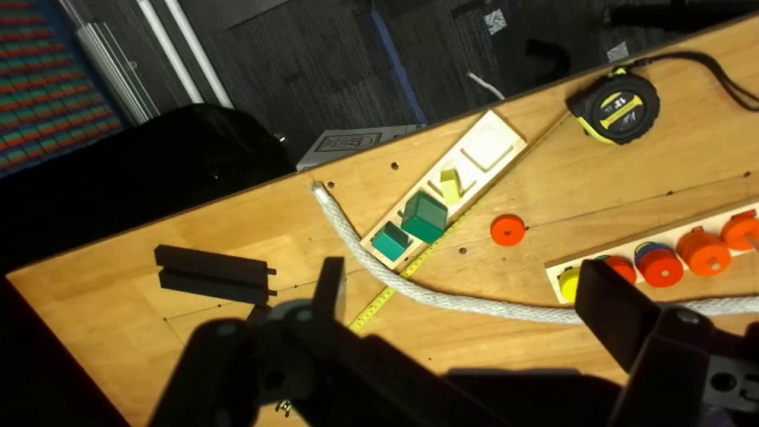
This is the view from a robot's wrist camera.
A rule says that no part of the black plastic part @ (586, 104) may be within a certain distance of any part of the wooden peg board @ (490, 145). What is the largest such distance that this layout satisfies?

approximately 53 mm

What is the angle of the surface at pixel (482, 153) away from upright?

approximately 83 degrees

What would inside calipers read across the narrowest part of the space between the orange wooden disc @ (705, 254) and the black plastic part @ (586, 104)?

approximately 133 mm

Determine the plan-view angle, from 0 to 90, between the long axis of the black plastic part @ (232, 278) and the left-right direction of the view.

approximately 4 degrees

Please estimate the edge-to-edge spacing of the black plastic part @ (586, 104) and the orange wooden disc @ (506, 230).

approximately 122 mm

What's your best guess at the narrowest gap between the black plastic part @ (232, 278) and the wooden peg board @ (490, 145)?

approximately 142 mm

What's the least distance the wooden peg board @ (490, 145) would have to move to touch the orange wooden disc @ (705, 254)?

approximately 191 mm

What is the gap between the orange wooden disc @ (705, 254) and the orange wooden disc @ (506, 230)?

approximately 152 mm

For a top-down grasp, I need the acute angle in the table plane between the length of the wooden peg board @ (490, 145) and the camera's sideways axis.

approximately 50 degrees

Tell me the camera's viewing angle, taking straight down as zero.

approximately 29 degrees

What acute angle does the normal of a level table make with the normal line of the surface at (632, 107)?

approximately 4 degrees

